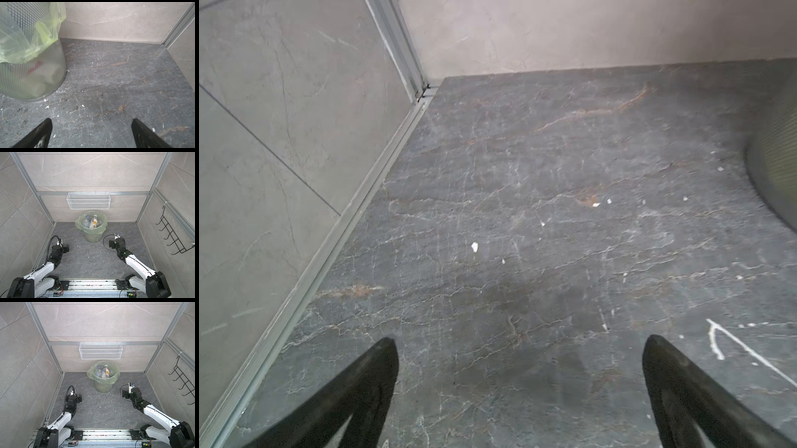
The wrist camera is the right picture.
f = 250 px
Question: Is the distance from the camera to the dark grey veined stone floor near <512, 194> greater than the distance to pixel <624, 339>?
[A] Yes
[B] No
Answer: [A]

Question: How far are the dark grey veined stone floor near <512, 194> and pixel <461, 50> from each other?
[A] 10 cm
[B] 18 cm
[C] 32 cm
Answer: [C]

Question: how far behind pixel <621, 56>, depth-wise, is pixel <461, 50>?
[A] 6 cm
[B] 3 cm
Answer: [A]

